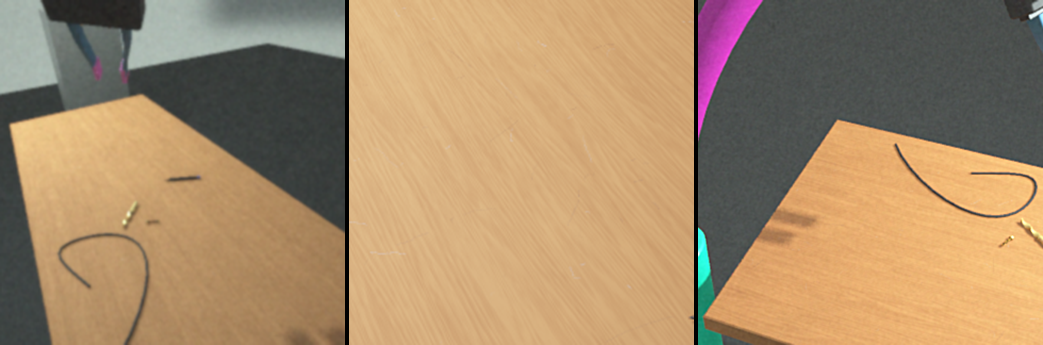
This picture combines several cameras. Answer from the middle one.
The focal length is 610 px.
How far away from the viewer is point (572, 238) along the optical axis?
0.48 m

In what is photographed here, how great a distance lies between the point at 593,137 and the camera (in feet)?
1.73

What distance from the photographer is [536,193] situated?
19.99 inches

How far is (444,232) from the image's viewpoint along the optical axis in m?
0.51

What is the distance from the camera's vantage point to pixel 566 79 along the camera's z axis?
56.9 cm

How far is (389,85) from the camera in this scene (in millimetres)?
615

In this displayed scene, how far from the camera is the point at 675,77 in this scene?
1.779ft

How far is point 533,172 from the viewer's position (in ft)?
1.71

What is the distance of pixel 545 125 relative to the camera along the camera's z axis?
0.55 metres
